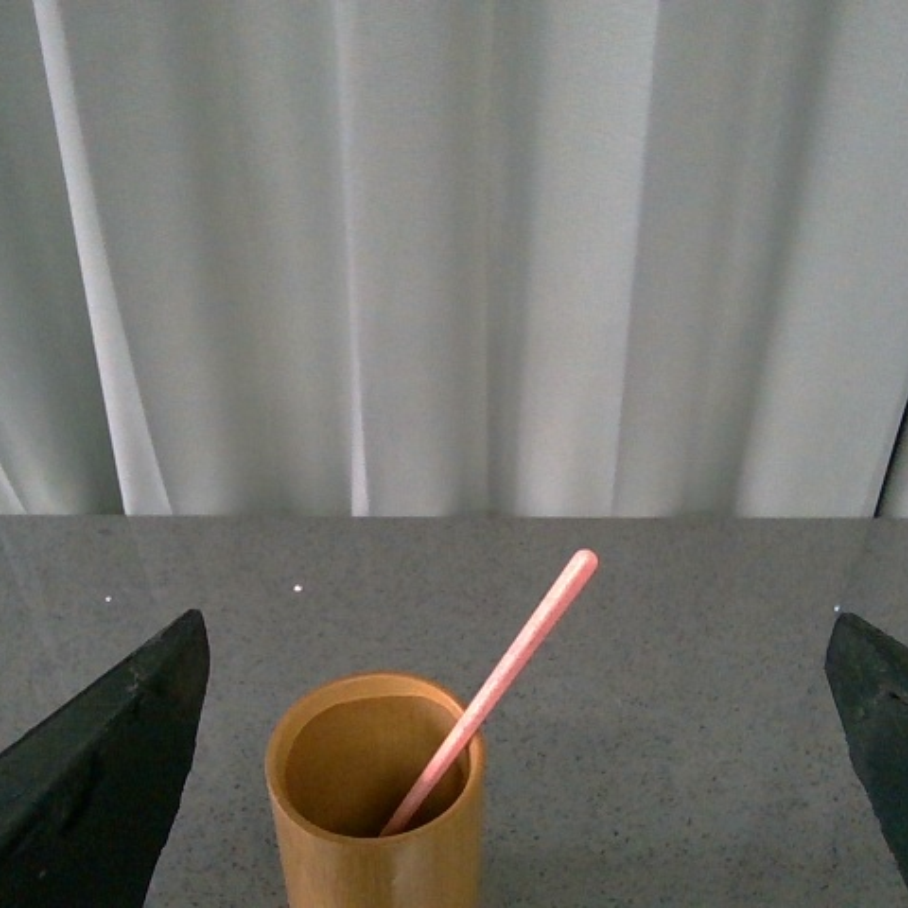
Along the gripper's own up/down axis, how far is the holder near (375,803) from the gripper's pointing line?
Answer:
down by 0.226 m
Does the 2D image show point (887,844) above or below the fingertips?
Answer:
below
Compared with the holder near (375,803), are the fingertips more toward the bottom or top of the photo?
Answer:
top
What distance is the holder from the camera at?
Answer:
0.332 m
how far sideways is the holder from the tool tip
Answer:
left by 0.037 m
